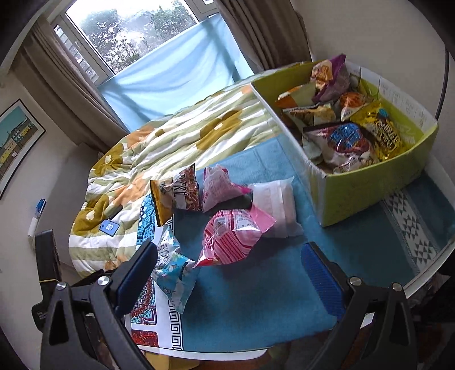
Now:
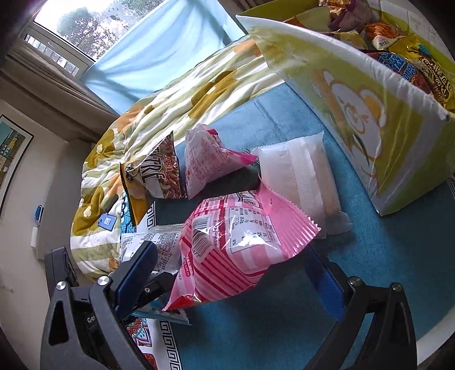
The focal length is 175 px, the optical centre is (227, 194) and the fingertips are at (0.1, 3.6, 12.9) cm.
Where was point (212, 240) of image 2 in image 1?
[227, 227]
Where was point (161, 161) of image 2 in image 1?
[186, 184]
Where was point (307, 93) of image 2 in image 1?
[287, 150]
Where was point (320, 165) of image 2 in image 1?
[286, 197]
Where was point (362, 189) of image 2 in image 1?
[312, 211]
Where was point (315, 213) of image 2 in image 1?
[280, 223]
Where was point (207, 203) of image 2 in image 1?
[221, 212]
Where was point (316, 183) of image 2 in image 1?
[282, 207]
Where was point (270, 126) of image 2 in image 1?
[261, 170]
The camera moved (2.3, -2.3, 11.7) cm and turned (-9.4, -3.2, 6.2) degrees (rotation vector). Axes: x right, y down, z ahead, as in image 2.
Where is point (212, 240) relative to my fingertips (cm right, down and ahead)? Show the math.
Same point in image 1: (227, 227)
Lens distortion: small
Without the rotation = (227, 227) rotated by (9.4, 3.2, -6.2) degrees = (239, 197)
Parallax in y = 197 − 240 = -43 px
Pixels from centre = 197 − 194 = 3 px
Depth = (focal length × move down − pixels from centre × move ahead) / parallax = (175 × (-2.3) − 3 × 11.7) / (-43) = (-402.5 − 35.1) / (-43) = -437.6 / (-43) = 10.2 cm
Right of the camera = (x − centre x) × depth / focal length = (212 − 227) × 10.2 / 175 = -0.9 cm
Down from the camera = (y − centre y) × depth / focal length = (240 − 194) × 10.2 / 175 = 2.7 cm
From the fingertips = (right, down, depth) − fingertips = (-0.9, 2.7, 10.2) − (0.1, 3.6, 12.9) = (-1.0, -0.9, -2.7) cm
Would closing now pinch that exact spot? maybe
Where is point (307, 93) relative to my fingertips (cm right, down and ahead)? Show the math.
Same point in image 1: (287, 150)
Lens distortion: too large to triangulate
Estimated depth ≈ 15.1 cm
Right of the camera ≈ 8.6 cm
Down from the camera ≈ -10.8 cm
From the fingertips = (right, down, depth) − fingertips = (8.6, -10.8, 15.1) − (0.1, 3.6, 12.9) = (8.5, -14.4, 2.2) cm
Would closing now pinch that exact spot? no
